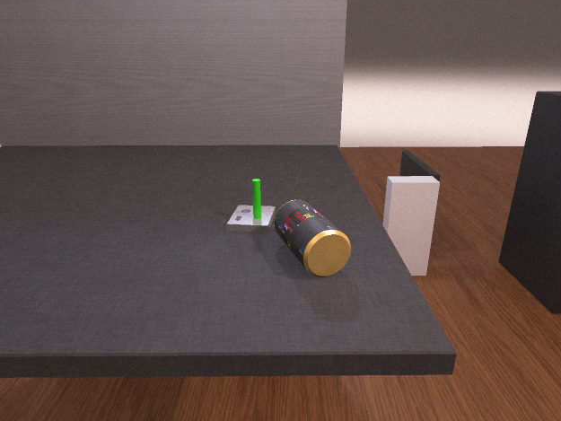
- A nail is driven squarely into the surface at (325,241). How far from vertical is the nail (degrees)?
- 89°
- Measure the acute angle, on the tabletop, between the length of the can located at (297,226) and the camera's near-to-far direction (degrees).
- 19°
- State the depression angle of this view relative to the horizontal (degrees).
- 22°
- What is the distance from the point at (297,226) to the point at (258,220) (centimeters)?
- 14.4 cm
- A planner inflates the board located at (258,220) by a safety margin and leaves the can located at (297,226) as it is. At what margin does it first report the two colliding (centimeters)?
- 3.7 cm
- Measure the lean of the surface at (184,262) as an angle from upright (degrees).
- 90°
